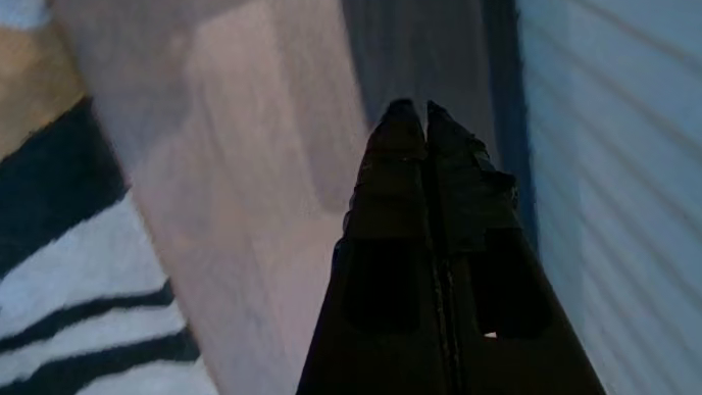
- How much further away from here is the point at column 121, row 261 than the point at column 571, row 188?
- approximately 358mm
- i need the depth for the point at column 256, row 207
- approximately 587mm
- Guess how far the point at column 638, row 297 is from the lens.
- approximately 194mm
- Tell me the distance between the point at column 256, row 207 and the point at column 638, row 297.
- approximately 428mm
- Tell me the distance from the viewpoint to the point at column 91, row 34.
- approximately 498mm
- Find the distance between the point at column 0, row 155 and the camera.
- approximately 530mm
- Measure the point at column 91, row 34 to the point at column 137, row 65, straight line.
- approximately 41mm
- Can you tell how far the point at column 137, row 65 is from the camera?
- approximately 514mm
